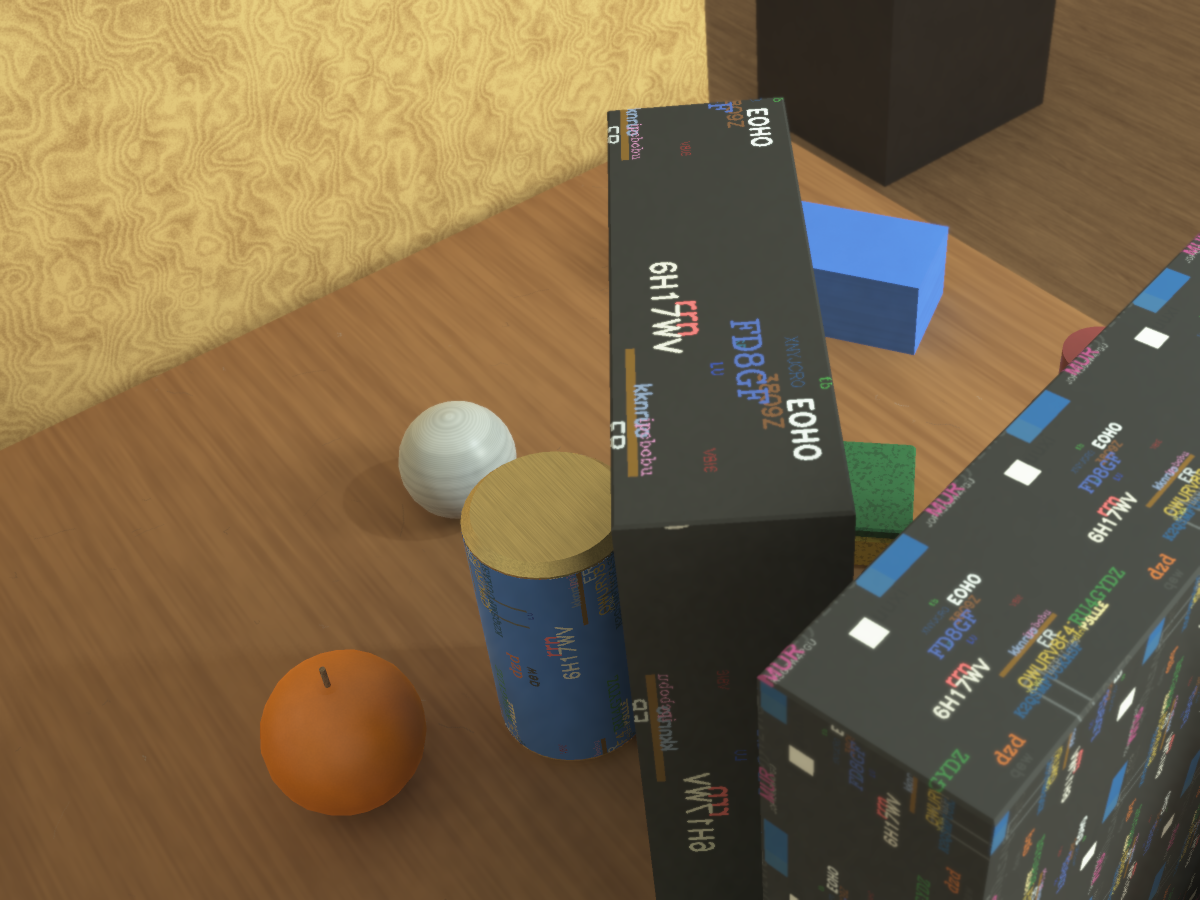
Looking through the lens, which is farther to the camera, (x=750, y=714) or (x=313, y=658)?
(x=313, y=658)

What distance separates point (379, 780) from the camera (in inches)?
23.05

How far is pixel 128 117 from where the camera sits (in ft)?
2.58

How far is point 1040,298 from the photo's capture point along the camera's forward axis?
818 mm

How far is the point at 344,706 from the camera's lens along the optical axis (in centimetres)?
58.2

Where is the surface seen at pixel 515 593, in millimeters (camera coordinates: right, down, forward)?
(-31, 53, 553)

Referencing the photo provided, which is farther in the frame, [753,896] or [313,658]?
[313,658]

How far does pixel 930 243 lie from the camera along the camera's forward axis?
0.79 m

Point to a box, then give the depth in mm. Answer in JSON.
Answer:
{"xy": [715, 464], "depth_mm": 361}

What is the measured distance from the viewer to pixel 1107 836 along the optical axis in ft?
1.14

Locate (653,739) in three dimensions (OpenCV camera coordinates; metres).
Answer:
(0.014, 0.078, 0.405)

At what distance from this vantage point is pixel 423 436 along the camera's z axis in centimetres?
70.2

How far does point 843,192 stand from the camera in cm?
90.7

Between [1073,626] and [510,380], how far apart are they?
0.54 meters

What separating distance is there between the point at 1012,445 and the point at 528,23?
2.114 feet

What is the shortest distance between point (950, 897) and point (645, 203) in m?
0.23

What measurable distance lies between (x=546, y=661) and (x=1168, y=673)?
29.5cm
